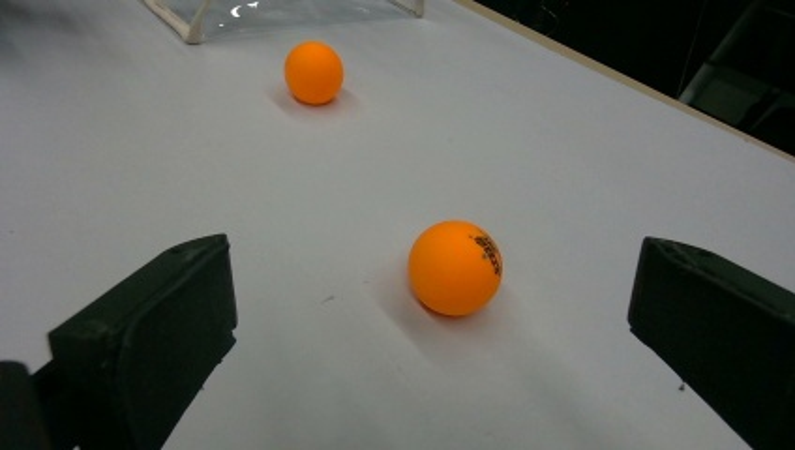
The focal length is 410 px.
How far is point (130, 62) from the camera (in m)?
0.282
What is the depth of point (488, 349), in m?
0.173
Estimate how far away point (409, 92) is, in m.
0.318
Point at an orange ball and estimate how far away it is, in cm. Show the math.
Position in the image: (454, 257)
Endpoints: (455, 222), (455, 315)
Apparent size = 315 − 222 = 93 px
Real size ≈ 3.8 cm
Distance from the camera = focal length × real size ÷ apparent size = 410 × 3.8 ÷ 93 = 16.8 cm
